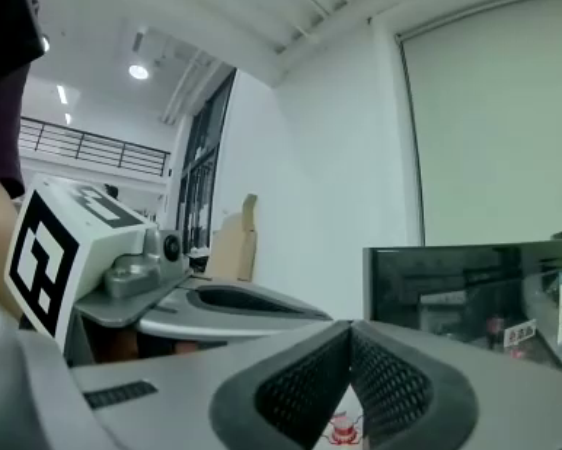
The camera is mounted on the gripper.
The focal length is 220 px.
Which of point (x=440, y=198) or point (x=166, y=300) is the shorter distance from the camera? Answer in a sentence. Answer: I'd say point (x=166, y=300).
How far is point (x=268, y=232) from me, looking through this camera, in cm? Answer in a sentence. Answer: Point (x=268, y=232) sits about 184.0 centimetres away.
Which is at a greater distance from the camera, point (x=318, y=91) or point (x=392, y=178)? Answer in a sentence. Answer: Point (x=318, y=91) lies farther out.
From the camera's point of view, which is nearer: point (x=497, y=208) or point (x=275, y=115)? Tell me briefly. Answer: Closer: point (x=497, y=208)
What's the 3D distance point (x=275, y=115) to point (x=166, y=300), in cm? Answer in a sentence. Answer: I get 213.3 centimetres.
